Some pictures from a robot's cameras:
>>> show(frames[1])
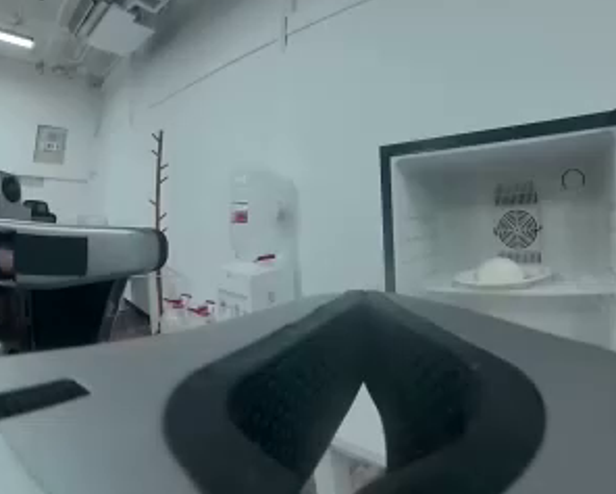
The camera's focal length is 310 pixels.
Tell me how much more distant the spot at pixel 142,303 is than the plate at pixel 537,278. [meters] 2.69 metres.
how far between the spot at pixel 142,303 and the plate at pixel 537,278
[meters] 3.38 metres.
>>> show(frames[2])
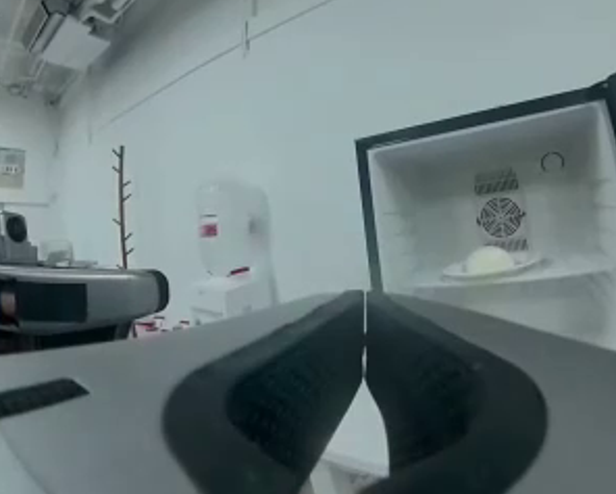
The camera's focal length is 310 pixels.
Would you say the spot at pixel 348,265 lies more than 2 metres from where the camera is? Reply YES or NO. NO.
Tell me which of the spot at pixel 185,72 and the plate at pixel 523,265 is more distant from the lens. The spot at pixel 185,72.
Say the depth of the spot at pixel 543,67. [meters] 0.75 metres.
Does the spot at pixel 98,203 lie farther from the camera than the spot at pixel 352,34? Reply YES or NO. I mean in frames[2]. YES.
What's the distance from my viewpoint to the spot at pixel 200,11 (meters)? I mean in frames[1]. 2.18 metres.
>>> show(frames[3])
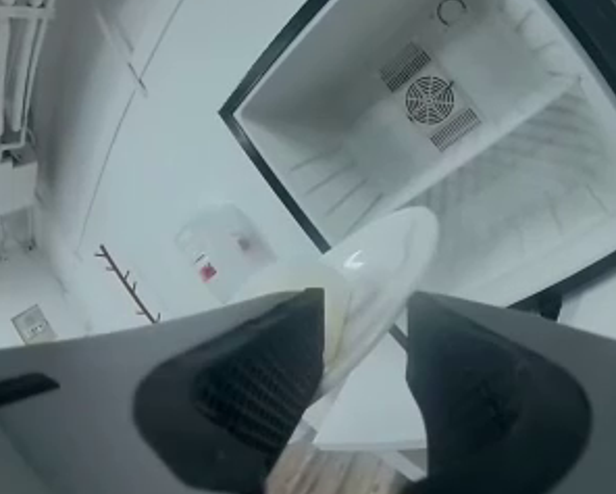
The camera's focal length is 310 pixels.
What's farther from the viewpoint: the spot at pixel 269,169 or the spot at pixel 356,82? The spot at pixel 356,82.
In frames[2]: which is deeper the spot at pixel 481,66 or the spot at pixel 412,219 The spot at pixel 481,66.
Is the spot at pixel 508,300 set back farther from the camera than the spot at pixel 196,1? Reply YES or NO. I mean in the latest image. NO.
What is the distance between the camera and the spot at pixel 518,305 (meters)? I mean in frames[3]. 0.35 metres.
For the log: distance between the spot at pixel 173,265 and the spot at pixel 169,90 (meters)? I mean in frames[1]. 1.50 metres.
